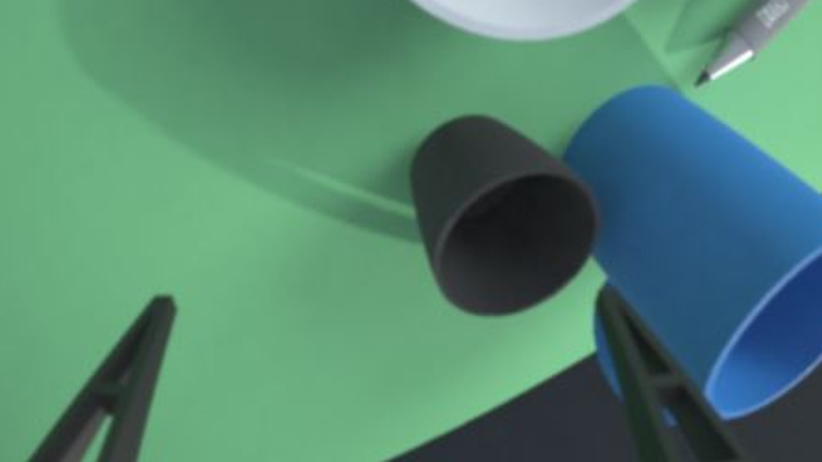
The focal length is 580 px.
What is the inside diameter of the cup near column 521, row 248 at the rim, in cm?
5.4

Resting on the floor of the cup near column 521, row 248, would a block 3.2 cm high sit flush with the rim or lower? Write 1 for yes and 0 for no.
1

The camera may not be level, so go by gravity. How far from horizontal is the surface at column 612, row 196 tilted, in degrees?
90

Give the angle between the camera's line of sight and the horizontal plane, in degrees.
52

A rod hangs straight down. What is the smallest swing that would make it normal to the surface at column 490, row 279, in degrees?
85

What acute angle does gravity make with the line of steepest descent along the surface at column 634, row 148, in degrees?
0

